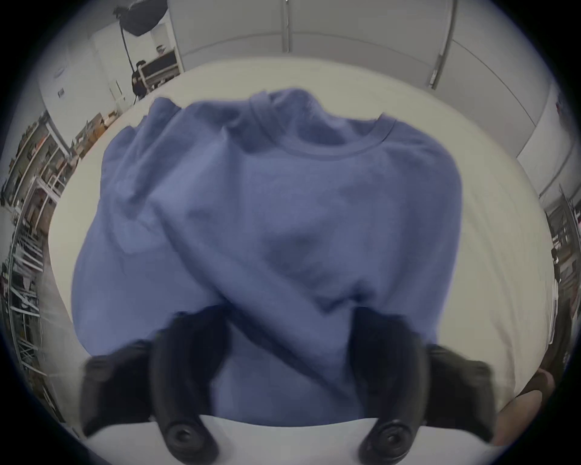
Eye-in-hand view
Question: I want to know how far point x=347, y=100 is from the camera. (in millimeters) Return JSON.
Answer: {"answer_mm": 173}

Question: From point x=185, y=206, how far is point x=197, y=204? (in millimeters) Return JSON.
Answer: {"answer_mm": 13}

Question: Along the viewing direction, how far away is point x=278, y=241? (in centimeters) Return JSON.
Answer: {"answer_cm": 14.5}

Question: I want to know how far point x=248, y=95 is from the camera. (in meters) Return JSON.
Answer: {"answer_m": 0.184}

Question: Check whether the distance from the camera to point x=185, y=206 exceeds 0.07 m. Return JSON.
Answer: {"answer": true}

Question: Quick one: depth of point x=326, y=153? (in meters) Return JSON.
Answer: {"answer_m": 0.176}

